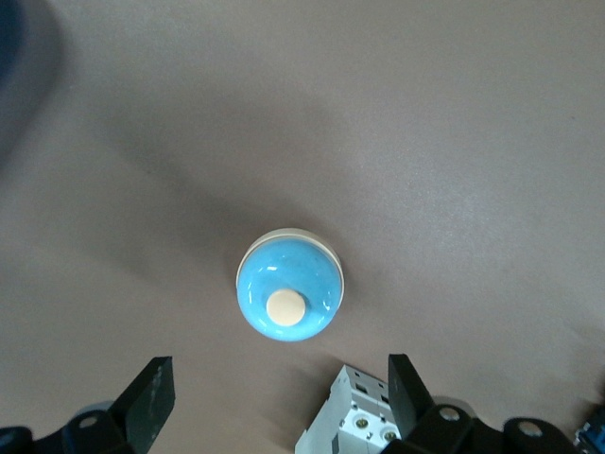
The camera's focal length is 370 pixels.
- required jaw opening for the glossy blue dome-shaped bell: 5.9 cm
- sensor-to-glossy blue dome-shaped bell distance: 18.7 cm
